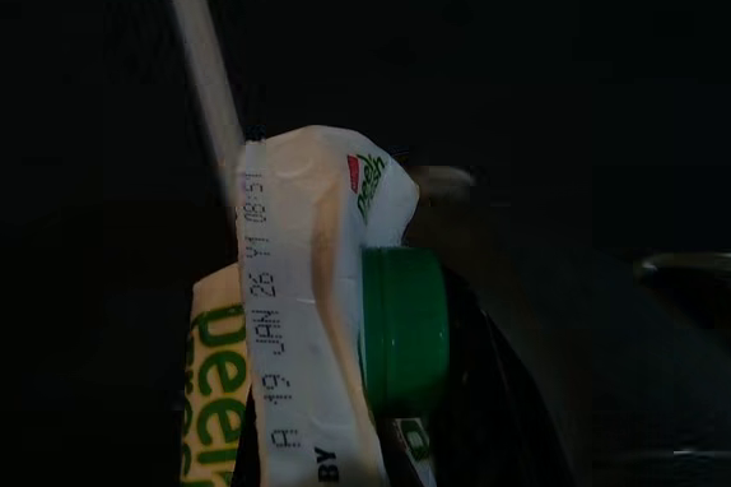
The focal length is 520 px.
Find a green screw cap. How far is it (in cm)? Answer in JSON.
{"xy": [405, 357], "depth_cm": 7.4}
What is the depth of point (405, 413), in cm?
7.4
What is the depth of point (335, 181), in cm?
8.8
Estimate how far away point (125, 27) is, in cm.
52.5
